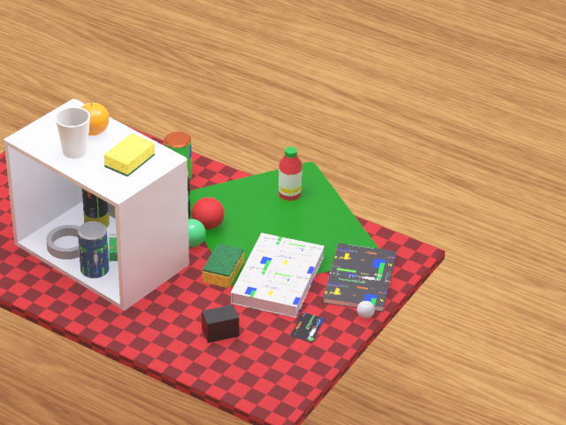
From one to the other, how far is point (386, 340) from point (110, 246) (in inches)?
44.68

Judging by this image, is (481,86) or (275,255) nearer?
(275,255)

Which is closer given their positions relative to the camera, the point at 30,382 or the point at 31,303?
the point at 31,303

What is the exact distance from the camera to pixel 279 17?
610.7 centimetres

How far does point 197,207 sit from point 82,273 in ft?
1.070

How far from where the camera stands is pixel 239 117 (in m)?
5.596

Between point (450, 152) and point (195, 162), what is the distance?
1.466m

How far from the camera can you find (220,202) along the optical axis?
4.086 m

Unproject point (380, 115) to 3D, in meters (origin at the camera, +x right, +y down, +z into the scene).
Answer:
(0.330, -0.327, 5.620)

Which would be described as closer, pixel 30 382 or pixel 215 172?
pixel 215 172

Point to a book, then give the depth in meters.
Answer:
(278,275), 3.818 meters

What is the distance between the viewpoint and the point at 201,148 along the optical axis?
545.2 centimetres

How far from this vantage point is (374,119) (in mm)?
5603

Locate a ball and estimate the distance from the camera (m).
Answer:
(365, 309), 3.733 m

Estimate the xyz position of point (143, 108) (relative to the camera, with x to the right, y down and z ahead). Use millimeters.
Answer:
(-470, -351, 5626)

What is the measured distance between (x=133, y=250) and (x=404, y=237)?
690 mm

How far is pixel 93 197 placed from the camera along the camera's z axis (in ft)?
12.819

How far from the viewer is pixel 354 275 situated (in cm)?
385.1

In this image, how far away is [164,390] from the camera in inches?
179.47
